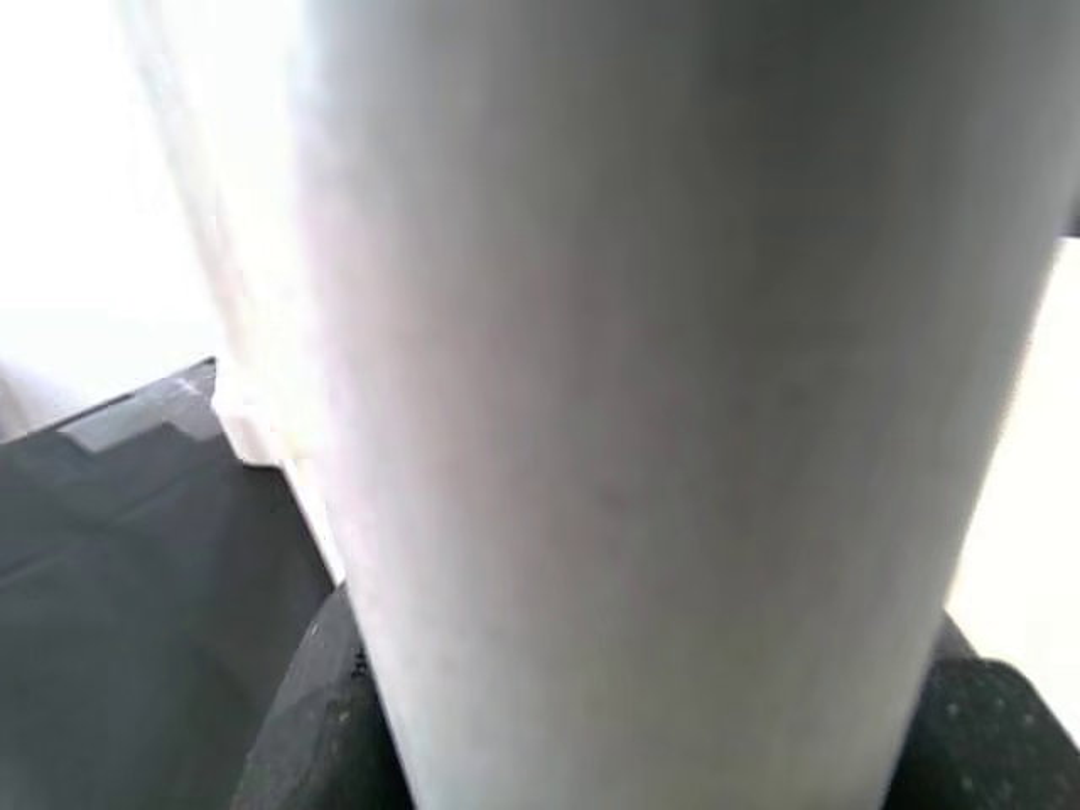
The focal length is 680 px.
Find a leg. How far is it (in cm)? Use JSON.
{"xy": [675, 407], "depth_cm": 4.4}
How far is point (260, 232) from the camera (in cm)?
4.8
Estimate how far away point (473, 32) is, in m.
0.037
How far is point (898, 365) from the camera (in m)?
0.044
